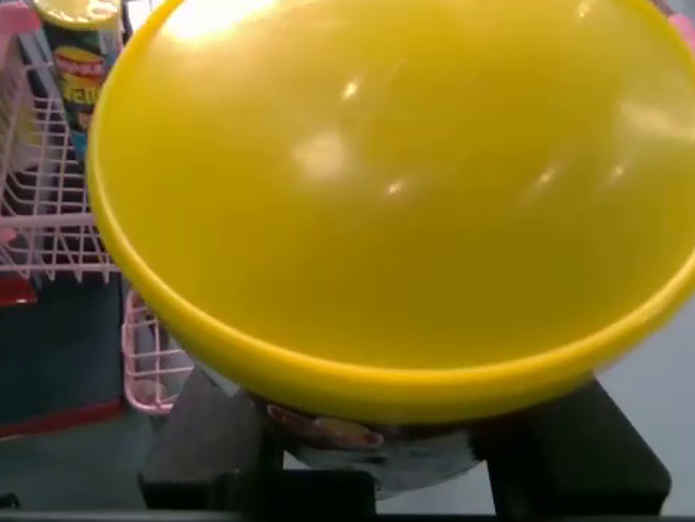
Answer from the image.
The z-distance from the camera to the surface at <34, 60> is 555 mm.
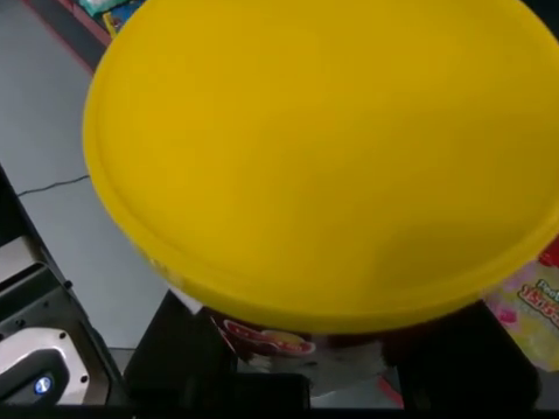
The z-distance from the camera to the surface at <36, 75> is 1763 mm.
